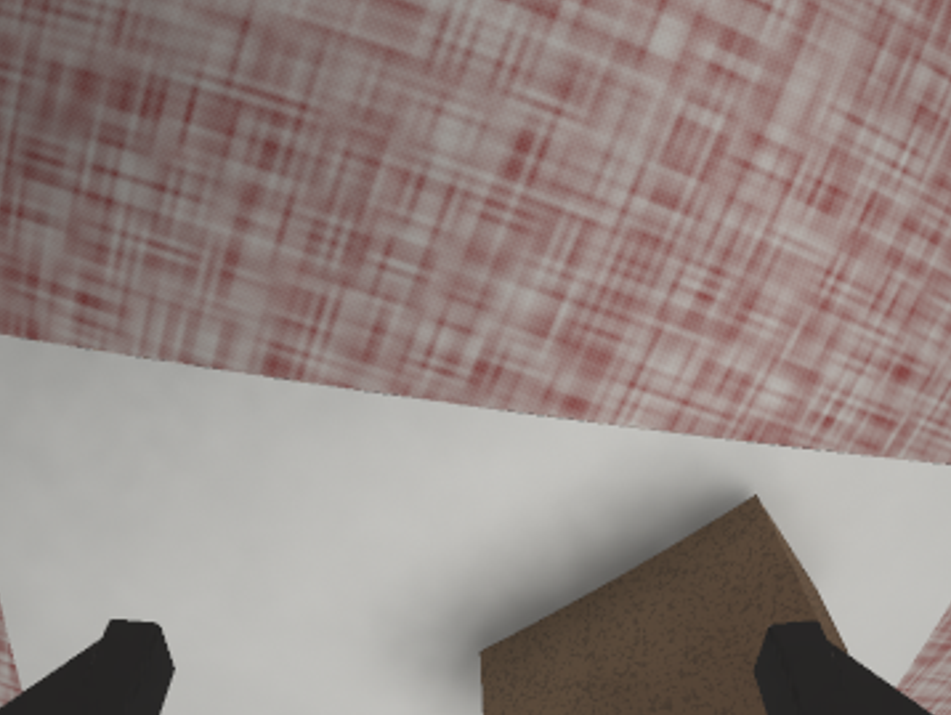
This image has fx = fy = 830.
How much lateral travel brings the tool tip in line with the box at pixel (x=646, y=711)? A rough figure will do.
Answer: right by 4 cm
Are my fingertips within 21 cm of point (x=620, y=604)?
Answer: yes
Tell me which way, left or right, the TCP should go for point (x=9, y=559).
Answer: left
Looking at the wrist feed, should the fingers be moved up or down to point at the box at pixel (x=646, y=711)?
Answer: down
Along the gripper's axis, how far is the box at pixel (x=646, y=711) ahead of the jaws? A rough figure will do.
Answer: 5 cm
